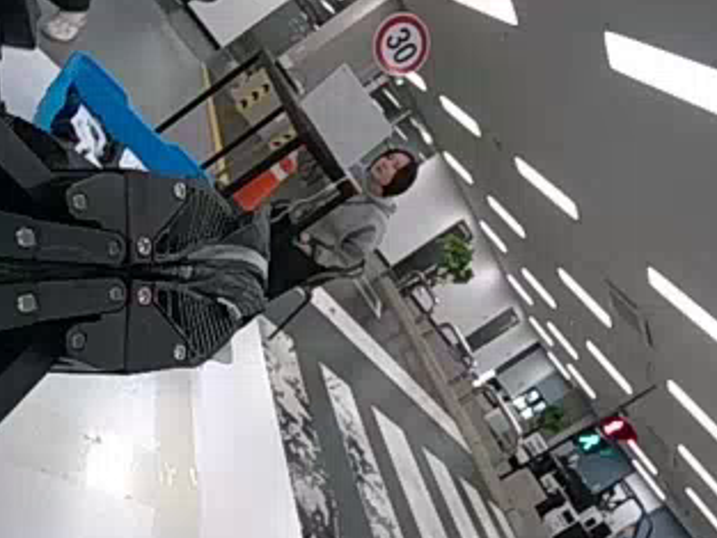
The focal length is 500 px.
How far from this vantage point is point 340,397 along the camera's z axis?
11.212 ft

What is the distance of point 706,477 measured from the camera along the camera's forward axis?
20.929 feet

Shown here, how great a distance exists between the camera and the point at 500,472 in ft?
22.07

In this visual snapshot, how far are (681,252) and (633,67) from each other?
1.67 meters

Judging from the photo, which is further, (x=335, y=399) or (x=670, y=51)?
(x=335, y=399)

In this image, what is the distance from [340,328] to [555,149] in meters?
2.80

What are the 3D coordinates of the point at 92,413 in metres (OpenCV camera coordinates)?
(-0.208, 0.114, 0.408)

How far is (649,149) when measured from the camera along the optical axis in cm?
336.8

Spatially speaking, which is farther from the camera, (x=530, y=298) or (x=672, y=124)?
(x=530, y=298)

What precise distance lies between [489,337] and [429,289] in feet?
4.25

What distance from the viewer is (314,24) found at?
6.53m

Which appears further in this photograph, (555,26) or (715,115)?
(555,26)

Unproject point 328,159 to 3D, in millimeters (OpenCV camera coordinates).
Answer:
(-108, -419, 1907)

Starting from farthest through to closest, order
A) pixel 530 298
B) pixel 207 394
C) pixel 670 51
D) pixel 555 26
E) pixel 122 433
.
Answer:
pixel 530 298, pixel 555 26, pixel 670 51, pixel 207 394, pixel 122 433

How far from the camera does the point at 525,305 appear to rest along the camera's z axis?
27.054 feet

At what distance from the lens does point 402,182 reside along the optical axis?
2.48 metres

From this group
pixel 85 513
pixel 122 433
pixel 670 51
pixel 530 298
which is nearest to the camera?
pixel 85 513

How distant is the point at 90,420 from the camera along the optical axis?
400 mm

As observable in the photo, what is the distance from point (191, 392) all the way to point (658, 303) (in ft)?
17.32

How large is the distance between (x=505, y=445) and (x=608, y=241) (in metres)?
4.03

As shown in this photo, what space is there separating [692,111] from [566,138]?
5.792 feet

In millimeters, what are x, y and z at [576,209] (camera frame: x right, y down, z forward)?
(2381, -651, 5250)

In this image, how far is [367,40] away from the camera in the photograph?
21.998ft
